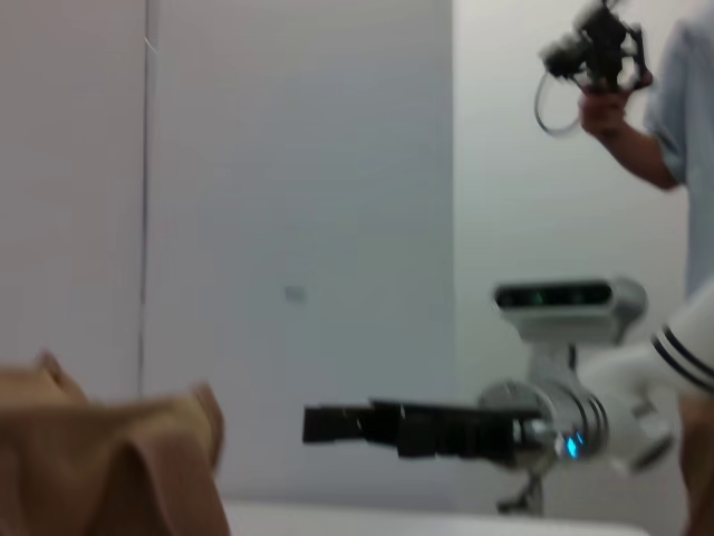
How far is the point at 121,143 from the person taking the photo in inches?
30.71

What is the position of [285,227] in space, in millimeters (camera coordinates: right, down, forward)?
(-80, -54, 841)

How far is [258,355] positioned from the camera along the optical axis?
0.860 meters

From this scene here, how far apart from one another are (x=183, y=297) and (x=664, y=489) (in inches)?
62.30

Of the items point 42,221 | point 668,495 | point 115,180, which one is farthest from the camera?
point 668,495

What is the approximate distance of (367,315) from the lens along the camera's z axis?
0.828 metres

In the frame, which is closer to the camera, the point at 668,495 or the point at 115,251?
the point at 115,251

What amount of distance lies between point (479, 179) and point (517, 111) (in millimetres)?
217

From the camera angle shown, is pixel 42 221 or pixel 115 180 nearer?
pixel 42 221

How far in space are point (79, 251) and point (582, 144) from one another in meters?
1.559

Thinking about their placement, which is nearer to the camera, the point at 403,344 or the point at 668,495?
the point at 403,344

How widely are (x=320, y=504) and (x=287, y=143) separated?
1.456 feet

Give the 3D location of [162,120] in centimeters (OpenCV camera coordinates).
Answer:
(-24.0, -19.3, 87.5)

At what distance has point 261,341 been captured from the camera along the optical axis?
2.816 ft

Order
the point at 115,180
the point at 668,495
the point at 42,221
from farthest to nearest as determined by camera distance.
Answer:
the point at 668,495 → the point at 115,180 → the point at 42,221

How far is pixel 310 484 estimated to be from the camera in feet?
2.765

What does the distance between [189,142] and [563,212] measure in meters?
1.322

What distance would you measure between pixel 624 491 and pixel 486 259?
0.749 meters

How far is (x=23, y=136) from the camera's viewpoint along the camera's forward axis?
24.43 inches

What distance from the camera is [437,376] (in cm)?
81.7

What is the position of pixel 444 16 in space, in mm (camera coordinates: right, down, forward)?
(112, -301, 810)

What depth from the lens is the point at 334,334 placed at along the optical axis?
2.746 feet

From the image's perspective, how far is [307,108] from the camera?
0.835m
